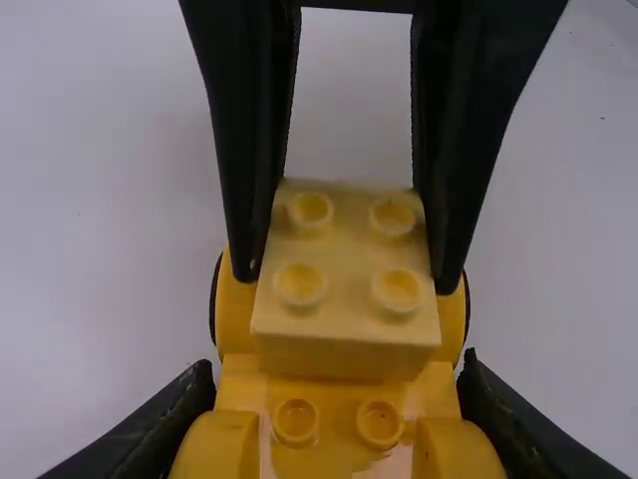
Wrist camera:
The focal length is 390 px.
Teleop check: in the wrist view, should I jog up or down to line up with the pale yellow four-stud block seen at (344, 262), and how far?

3.6 centimeters up in the wrist view.

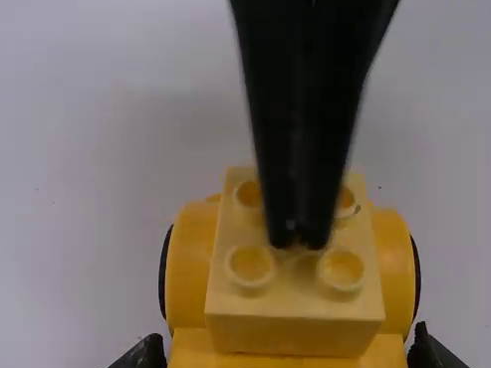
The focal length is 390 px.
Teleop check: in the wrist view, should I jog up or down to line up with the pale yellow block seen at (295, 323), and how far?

2.6 centimeters up in the wrist view.

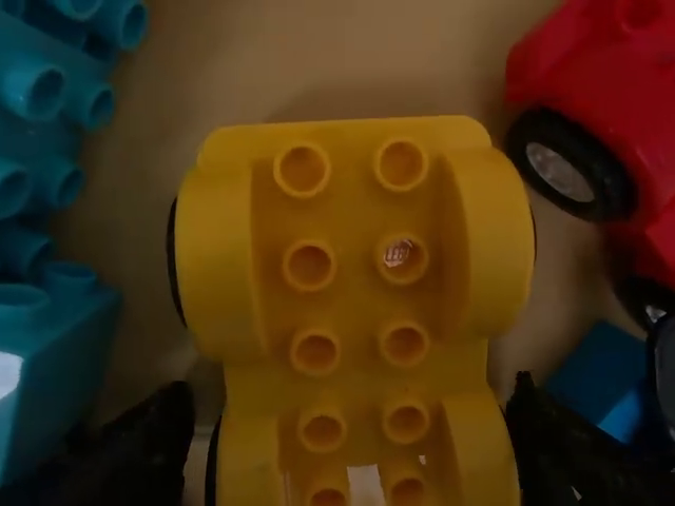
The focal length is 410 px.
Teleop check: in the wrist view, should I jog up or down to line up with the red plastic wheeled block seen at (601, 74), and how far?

7.0 centimeters up in the wrist view.

